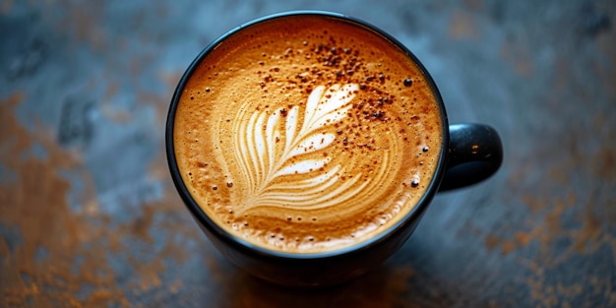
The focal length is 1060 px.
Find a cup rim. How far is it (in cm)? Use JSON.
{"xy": [303, 256], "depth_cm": 34.4}
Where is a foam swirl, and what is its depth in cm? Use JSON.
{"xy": [295, 153], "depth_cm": 37.1}
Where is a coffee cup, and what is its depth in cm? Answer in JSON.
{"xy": [316, 147], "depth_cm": 37.3}
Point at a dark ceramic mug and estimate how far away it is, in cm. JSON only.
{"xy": [357, 259], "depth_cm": 34.9}
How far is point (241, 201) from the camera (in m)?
0.360
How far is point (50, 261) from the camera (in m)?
0.414
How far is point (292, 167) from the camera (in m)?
0.369
